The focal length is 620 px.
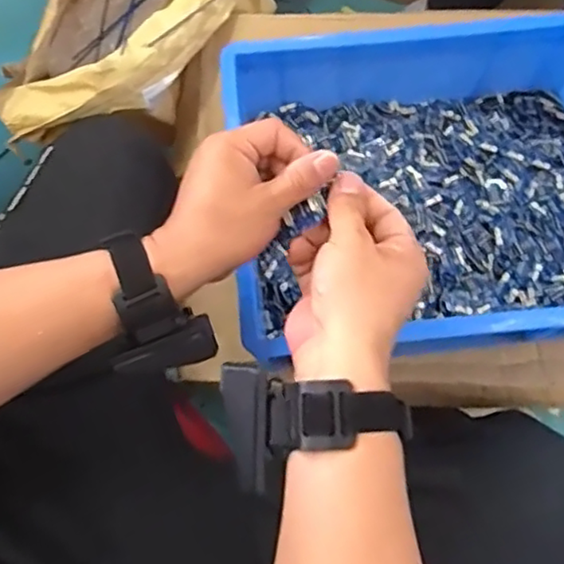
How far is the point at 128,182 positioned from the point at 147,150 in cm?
5.5

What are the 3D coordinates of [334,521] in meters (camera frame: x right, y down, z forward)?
(0.027, 0.119, 0.345)

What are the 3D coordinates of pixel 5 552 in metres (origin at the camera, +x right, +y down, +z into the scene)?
(-0.179, 0.171, 0.445)

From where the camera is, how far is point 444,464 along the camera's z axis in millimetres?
536

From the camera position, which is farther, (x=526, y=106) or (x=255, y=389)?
(x=526, y=106)

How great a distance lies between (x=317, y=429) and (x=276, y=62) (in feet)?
1.265

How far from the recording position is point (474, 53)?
23.99 inches

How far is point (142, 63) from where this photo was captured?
0.622m

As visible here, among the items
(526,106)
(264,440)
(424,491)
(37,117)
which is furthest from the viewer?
(526,106)

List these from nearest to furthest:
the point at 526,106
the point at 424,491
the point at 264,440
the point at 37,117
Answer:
the point at 264,440
the point at 424,491
the point at 37,117
the point at 526,106

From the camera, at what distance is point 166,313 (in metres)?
0.426

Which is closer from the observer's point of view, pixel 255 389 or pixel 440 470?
pixel 255 389

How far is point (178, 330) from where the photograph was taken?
438 millimetres

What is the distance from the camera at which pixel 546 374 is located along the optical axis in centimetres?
63.7

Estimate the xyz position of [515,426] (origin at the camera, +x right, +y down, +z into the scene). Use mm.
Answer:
(203, 121, 566)

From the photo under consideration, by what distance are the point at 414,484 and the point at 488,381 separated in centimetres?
16.1

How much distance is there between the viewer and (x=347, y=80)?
2.094 feet

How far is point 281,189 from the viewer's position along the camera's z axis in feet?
1.351

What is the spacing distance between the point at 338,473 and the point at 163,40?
18.94 inches

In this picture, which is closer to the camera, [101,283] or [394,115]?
[101,283]

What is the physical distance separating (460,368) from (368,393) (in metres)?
0.322

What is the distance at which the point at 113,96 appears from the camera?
2.058 feet
